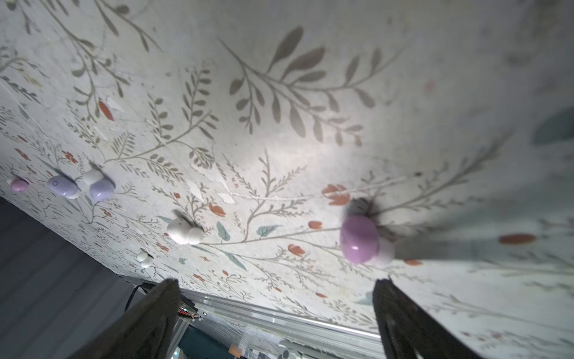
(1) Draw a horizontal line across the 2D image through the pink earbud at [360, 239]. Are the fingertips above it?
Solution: no
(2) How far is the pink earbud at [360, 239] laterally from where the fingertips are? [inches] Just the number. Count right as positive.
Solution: 1.3
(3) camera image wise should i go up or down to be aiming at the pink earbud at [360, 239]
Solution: up
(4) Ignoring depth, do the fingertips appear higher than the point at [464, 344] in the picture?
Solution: yes
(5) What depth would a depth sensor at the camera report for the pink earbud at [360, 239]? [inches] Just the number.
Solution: 3.2
